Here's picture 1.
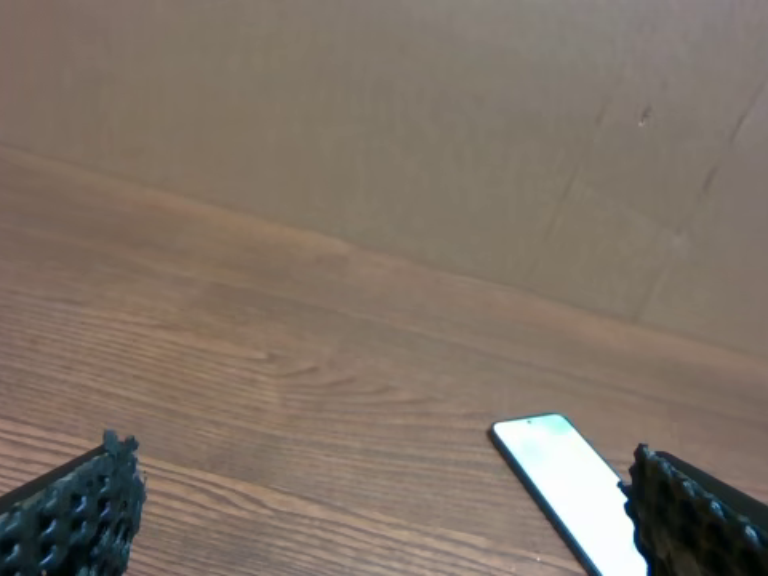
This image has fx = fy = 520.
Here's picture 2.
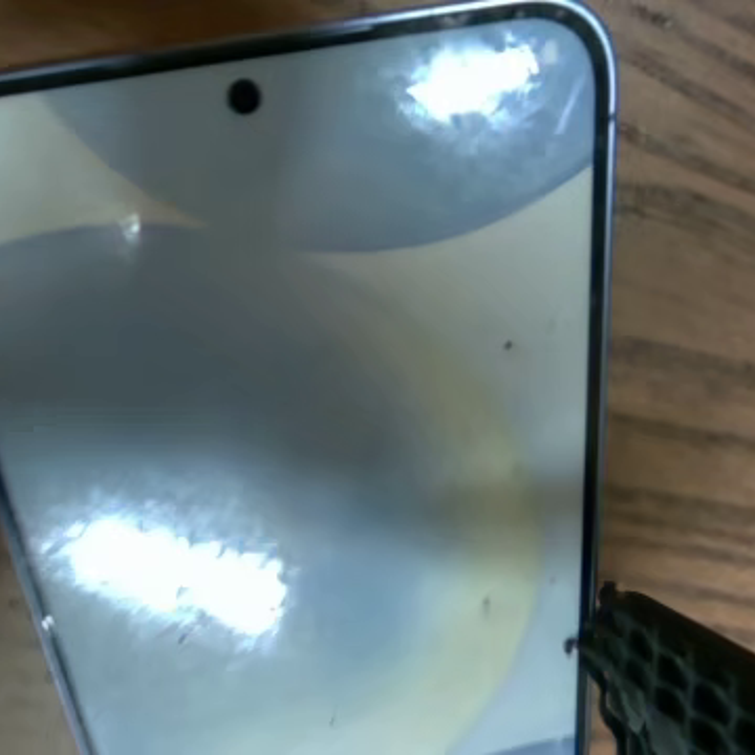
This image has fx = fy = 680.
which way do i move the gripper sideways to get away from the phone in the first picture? left
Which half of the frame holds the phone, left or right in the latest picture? left
